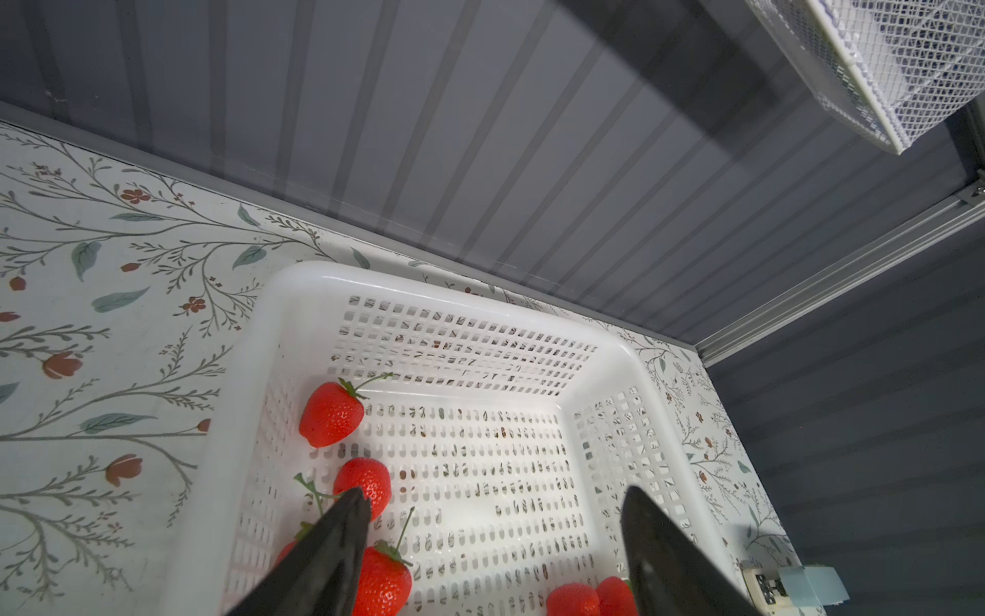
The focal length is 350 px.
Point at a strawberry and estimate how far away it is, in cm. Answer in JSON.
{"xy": [333, 409], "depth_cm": 24.7}
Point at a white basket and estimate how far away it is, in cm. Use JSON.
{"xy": [514, 426], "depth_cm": 36.2}
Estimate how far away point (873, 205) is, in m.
0.493
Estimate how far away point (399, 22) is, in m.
0.282
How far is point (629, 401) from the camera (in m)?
0.352
